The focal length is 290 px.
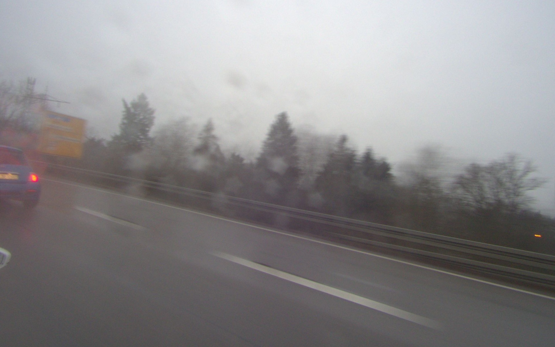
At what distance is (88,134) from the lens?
2455 centimetres

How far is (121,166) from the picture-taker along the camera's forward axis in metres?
26.0

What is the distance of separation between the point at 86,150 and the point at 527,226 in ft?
97.7

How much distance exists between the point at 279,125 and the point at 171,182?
1587 inches

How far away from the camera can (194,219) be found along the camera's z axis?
30.3ft

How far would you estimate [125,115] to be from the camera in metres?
25.6

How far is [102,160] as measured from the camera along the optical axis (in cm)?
2528

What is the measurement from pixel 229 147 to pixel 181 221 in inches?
759

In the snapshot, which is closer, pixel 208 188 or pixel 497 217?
pixel 497 217

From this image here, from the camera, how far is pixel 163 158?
63.7ft

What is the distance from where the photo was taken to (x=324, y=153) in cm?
2396

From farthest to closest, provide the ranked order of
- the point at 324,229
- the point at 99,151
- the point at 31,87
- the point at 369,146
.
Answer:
the point at 369,146
the point at 99,151
the point at 31,87
the point at 324,229

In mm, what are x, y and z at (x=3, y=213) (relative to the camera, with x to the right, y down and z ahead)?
(-5746, 645, 5947)

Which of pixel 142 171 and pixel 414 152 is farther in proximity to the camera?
pixel 414 152

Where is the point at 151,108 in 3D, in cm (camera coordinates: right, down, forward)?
(-2889, -1590, 6492)

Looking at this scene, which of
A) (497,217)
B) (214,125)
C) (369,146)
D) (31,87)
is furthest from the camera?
(214,125)

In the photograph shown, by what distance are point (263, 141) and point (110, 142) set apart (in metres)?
34.1

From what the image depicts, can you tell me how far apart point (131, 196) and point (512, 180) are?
77.9 meters

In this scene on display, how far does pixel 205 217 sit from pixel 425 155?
1924 centimetres

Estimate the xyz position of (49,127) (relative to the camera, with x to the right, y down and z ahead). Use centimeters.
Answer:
(-1797, -406, 2238)

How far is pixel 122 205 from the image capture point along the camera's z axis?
32.8ft

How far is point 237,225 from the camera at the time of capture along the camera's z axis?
9.13 metres

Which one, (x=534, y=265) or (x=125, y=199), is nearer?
(x=534, y=265)
